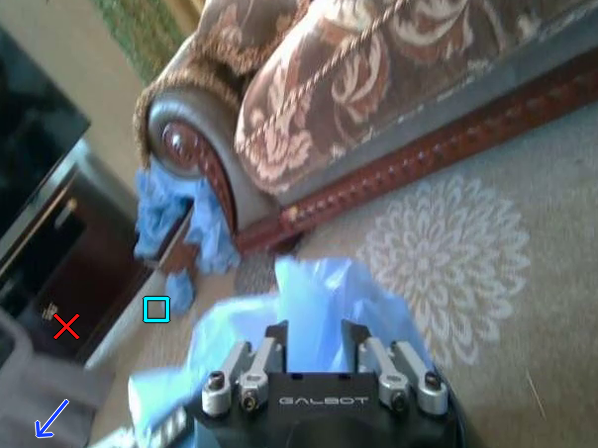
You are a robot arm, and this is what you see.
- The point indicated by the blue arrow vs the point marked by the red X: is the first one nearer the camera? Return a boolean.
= True
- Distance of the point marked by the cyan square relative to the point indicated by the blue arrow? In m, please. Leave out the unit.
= 0.62
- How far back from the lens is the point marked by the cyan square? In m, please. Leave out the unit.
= 1.70
